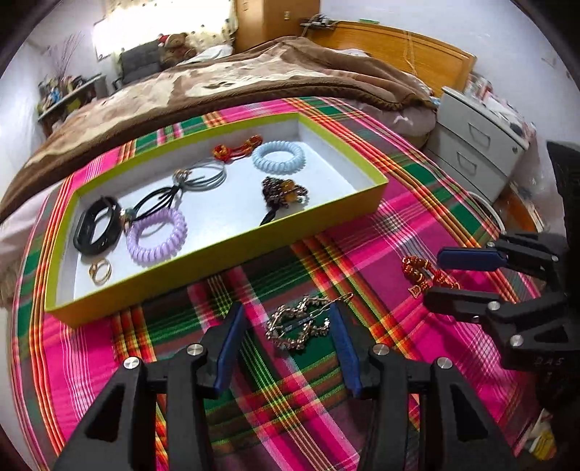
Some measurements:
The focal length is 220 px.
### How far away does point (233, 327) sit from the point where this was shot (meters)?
0.094

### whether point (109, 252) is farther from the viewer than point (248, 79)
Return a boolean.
False

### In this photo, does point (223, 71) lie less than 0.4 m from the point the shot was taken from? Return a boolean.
False

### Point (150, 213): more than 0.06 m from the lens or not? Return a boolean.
True

